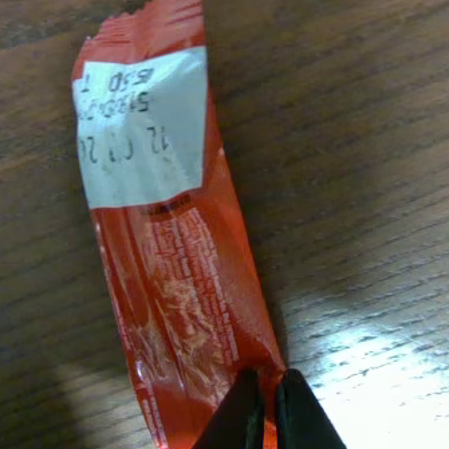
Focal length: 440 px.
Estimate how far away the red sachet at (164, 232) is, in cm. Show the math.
True size ≈ 2.6 cm
Endpoints: (101, 247), (241, 216)
Size in the image = √((241 - 101)² + (247 - 216)²) = 143 px
Depth = focal length × true size / size in the image = 440 × 2.6 / 143 = 8.0 cm
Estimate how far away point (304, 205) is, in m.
0.09
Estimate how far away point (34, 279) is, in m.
0.10
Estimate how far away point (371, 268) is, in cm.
9.5
